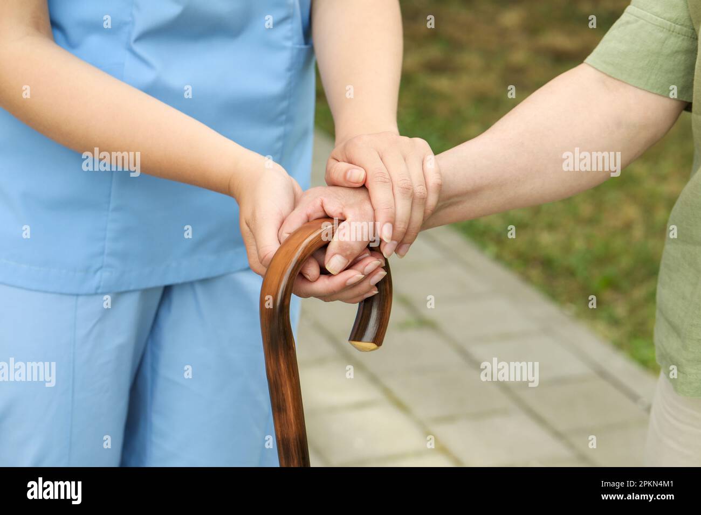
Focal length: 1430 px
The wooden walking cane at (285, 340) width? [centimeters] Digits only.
11.3

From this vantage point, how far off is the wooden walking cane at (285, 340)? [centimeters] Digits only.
137.0

